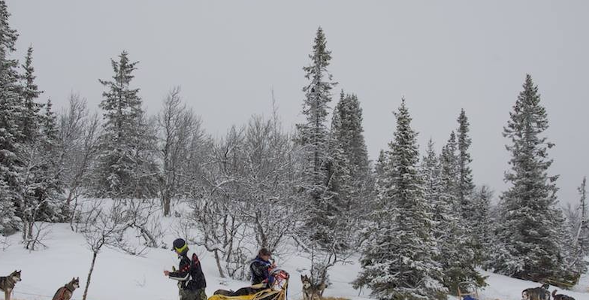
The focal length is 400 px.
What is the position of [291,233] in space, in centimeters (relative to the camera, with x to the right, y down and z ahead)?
(-17, 376, 1807)

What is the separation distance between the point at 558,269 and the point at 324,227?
575 inches

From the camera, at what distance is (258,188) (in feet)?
57.6

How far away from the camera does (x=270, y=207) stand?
1748 centimetres

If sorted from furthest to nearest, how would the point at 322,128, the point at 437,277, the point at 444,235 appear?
the point at 322,128 > the point at 444,235 > the point at 437,277

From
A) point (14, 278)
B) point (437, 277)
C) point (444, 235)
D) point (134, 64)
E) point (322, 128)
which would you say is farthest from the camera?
point (134, 64)

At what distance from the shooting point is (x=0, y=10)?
22.2 metres

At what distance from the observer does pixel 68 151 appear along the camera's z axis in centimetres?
2416

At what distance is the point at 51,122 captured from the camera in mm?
26101

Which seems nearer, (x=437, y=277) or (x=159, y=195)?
(x=437, y=277)

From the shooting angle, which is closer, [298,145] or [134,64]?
[298,145]

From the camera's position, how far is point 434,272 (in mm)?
16650

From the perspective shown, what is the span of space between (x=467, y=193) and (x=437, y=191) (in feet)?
55.3

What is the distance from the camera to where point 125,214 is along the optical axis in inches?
811

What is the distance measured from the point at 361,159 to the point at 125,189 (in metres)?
25.5

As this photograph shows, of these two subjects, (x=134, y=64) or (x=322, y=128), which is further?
(x=134, y=64)

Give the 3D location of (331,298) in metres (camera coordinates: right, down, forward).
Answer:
(1.48, 5.95, 16.11)

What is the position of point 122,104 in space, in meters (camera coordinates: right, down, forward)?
(-13.10, -3.48, 29.98)

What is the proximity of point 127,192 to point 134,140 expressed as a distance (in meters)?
4.17

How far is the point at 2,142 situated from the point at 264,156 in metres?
14.1

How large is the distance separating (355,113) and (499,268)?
21.3 meters

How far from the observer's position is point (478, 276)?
1904cm

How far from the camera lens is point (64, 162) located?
959 inches
